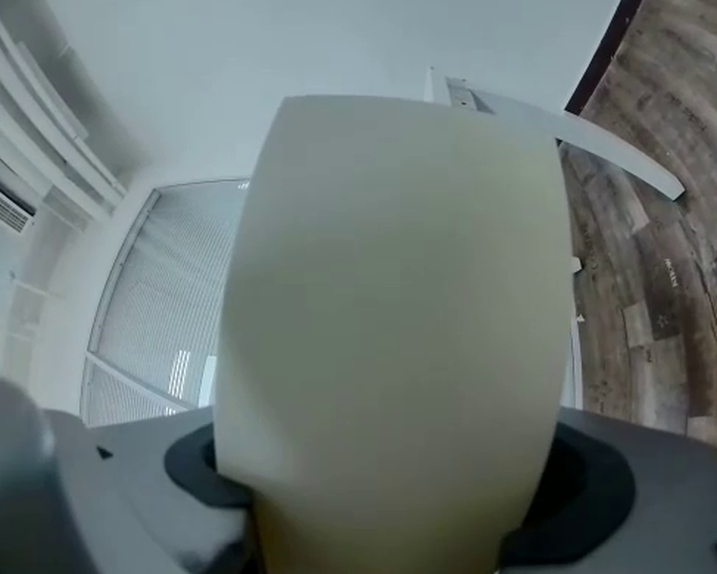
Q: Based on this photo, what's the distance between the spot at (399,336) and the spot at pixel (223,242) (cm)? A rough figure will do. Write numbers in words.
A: One hundred twelve centimetres
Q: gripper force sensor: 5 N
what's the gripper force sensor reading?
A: the gripper force sensor reads 5 N.
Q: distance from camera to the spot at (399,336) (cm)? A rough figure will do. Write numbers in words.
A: Five centimetres
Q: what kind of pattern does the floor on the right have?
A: it has a wood grain pattern in brown and grey planks.
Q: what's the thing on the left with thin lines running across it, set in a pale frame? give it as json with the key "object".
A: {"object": "window with blinds"}
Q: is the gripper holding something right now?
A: yes, there's a big pale object between its jaws.
